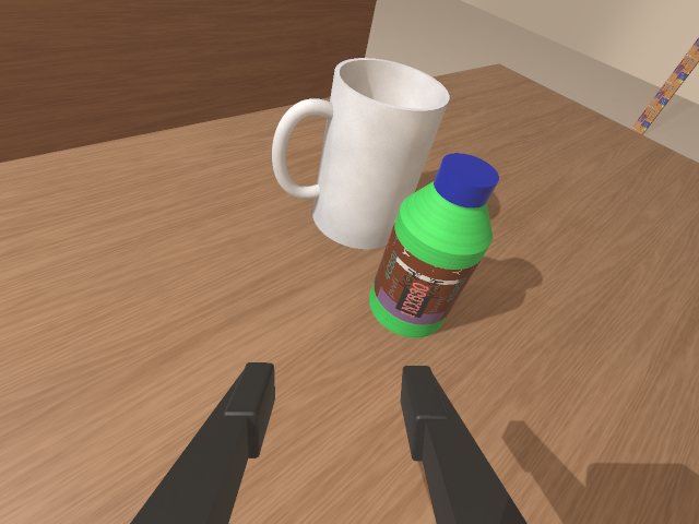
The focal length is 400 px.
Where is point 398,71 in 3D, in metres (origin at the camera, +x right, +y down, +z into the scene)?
(0.035, -0.136, 0.287)

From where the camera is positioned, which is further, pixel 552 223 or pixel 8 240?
pixel 552 223

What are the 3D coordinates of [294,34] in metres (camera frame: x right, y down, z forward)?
(-0.108, -0.445, 0.785)

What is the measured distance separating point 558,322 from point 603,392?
55 mm

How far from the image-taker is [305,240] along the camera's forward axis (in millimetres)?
308

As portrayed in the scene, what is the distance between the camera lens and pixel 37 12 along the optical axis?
516 millimetres

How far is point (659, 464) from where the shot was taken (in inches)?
9.23

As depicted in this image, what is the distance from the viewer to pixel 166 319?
239 mm

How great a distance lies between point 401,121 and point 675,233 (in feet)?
1.200

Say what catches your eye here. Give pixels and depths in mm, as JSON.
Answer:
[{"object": "bottle", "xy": [435, 247], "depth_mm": 209}, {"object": "mug", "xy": [366, 147], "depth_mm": 253}]

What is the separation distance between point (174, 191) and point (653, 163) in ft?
1.954

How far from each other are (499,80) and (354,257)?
0.517 m

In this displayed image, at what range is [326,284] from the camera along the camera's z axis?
0.925 ft

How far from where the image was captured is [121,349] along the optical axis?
22.1 cm

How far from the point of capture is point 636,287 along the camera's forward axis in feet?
1.134

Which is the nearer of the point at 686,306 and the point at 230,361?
the point at 230,361

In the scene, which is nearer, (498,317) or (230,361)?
(230,361)

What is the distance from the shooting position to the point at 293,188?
29.5cm
